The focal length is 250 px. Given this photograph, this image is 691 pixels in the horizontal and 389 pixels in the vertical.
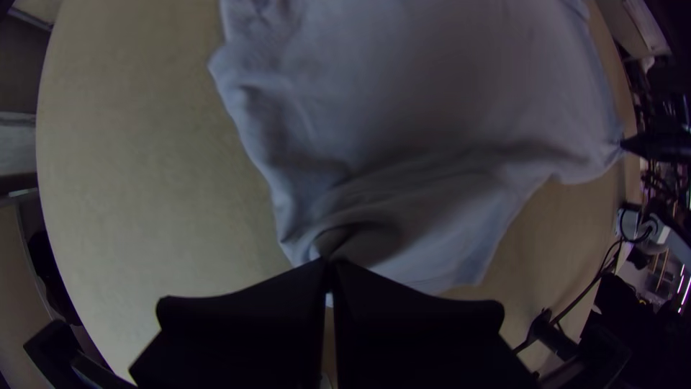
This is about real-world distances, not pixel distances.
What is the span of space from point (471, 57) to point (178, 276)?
0.311 meters

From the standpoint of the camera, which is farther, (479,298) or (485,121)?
(479,298)

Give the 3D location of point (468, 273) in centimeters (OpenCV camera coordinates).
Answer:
(12.3, 6.8, 19.0)

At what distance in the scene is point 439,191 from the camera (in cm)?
16.7

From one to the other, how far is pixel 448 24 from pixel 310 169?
0.178m

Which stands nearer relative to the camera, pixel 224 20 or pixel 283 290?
pixel 283 290

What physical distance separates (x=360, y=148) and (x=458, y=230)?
0.322ft

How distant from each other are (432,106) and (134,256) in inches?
10.86

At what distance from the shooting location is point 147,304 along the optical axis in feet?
0.558

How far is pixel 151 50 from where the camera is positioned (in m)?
0.143

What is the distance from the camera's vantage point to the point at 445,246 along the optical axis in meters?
0.175

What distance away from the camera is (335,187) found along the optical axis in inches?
6.55

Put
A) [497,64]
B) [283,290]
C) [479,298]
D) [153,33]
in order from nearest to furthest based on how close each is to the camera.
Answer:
[283,290], [153,33], [497,64], [479,298]

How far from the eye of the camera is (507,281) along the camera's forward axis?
0.199 meters

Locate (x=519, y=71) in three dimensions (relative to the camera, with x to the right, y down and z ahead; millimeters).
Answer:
(190, -127, 171)

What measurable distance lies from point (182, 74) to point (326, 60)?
11.2 cm

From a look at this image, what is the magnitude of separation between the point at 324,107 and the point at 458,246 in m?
0.148

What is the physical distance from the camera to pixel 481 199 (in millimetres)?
169

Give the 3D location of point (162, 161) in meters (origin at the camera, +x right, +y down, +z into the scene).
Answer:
(-0.128, -0.027, 0.158)

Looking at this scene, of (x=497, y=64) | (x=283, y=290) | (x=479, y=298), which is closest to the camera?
(x=283, y=290)

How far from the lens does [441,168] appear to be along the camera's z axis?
0.171 m

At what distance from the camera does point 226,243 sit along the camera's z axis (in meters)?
0.170

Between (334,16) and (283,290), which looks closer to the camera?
(283,290)
